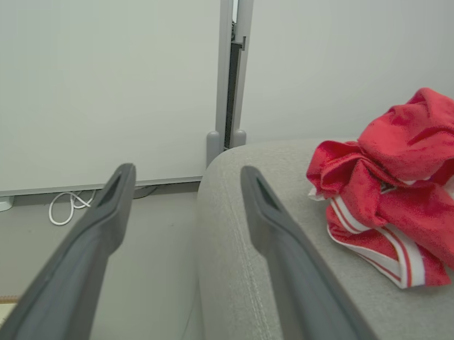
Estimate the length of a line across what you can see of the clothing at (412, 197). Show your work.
True size ≈ 14.3 cm
Endpoints: (371, 122), (451, 268)
Size in pixels = √((451 − 371)² + (268 − 122)²) = 166 px
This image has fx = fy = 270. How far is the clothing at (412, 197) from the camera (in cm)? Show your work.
Depth = focal length × true size / size in pixels = 270 × 14.3 / 166 = 23.3 cm
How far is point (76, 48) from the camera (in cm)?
63.3
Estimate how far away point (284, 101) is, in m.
0.765
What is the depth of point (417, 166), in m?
0.213
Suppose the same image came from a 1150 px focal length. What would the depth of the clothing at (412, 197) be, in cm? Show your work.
Depth = focal length × true size / size in pixels = 1150 × 14.3 / 166 = 99.1 cm
